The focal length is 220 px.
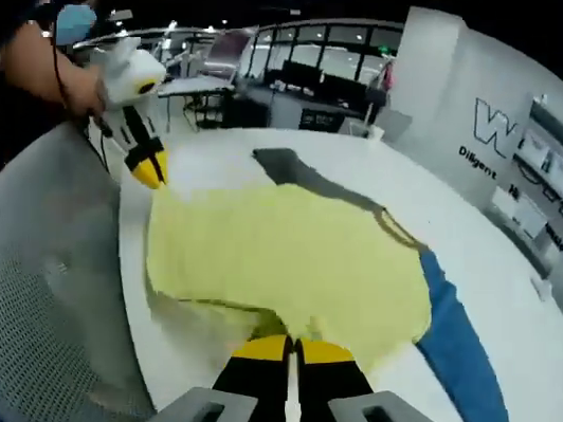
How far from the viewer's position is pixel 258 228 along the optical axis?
305 mm

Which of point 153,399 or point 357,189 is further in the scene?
point 357,189

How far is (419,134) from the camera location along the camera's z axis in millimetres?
2101

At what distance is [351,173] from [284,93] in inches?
84.96

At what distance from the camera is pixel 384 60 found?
269.5 centimetres

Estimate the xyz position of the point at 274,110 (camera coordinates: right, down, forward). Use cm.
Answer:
(-8.5, -117.0, 242.0)

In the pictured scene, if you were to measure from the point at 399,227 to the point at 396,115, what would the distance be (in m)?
2.25

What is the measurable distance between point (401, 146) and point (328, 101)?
3.356 feet

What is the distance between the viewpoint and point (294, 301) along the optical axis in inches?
8.76

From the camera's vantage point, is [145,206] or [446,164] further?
[446,164]

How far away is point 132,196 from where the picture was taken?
12.23 inches

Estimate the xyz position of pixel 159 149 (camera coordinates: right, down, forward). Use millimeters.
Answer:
(-164, -86, 263)

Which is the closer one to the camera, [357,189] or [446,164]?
[357,189]

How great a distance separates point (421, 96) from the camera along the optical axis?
192.8 cm

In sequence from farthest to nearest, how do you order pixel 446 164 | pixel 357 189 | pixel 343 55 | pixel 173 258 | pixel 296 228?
pixel 343 55 > pixel 446 164 > pixel 357 189 > pixel 296 228 > pixel 173 258

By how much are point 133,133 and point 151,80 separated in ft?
0.24

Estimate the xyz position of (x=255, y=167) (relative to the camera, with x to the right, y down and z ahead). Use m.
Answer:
(-0.055, -0.093, 0.470)

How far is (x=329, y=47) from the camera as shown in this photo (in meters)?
3.45

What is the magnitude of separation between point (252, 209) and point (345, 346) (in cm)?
22.7

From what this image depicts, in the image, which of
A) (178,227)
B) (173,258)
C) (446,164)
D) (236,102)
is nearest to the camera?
(173,258)

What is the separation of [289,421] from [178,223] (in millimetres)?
259

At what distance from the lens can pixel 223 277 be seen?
0.23m

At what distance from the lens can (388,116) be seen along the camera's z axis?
2.18 metres
